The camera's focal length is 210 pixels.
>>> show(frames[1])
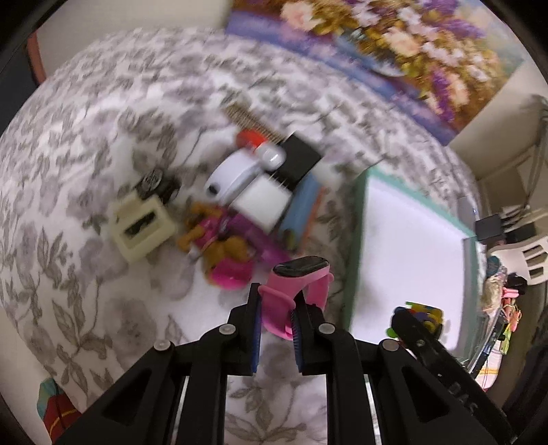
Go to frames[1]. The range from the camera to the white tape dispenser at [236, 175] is 164 millimeters.
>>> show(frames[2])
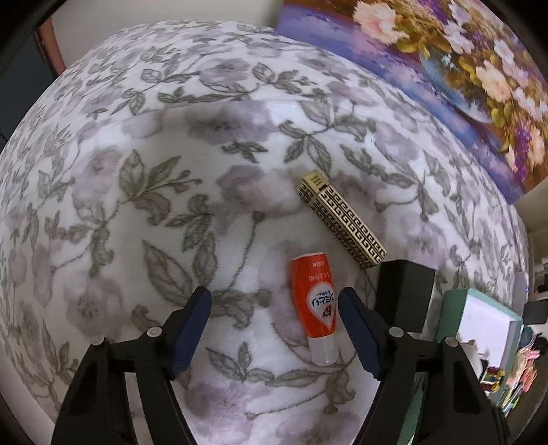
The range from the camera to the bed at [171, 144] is 156 millimeters.
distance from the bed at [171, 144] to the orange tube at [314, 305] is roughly 172 millimeters
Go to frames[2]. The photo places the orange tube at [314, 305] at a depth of 123 millimeters.
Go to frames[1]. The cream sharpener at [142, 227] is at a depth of 157 millimeters.
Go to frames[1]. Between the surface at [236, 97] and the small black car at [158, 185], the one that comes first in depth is the small black car at [158, 185].
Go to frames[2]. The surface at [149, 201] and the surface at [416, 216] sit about 238 millimeters from each other.
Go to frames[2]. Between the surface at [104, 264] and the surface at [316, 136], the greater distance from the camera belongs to the surface at [316, 136].
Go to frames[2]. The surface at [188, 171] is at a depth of 152 millimeters.
